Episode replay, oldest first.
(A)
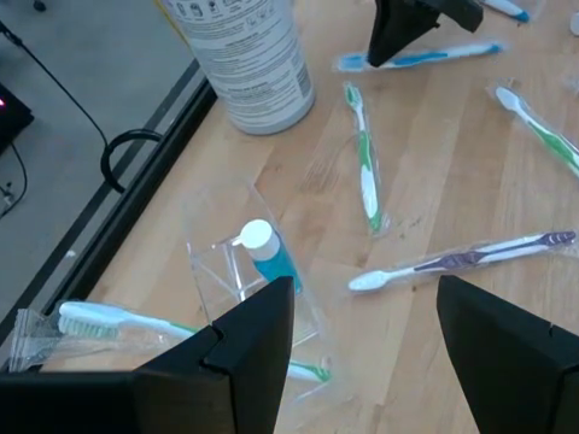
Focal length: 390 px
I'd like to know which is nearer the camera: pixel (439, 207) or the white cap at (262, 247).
The white cap at (262, 247)

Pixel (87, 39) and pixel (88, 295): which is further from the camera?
Pixel (87, 39)

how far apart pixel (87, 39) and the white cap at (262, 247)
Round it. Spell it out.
Two hundred seventy-eight centimetres

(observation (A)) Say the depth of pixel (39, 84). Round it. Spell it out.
Two hundred thirty-six centimetres

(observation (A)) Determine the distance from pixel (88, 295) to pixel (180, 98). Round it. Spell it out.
One hundred seventy-one centimetres

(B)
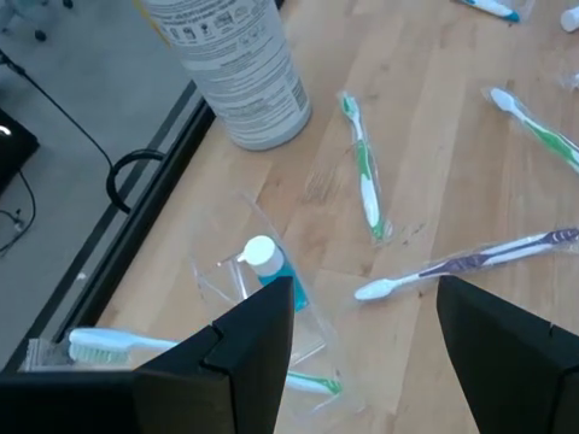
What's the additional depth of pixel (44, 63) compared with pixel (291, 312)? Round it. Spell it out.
Two hundred sixty-five centimetres

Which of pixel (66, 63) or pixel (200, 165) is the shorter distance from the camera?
Pixel (200, 165)

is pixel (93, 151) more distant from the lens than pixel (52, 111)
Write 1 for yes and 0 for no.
0

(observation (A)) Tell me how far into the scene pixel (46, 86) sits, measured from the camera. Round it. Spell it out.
Two hundred thirty-four centimetres

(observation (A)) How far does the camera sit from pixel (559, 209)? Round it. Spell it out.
Thirty-one centimetres

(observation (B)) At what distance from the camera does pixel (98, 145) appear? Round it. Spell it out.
Two hundred six centimetres

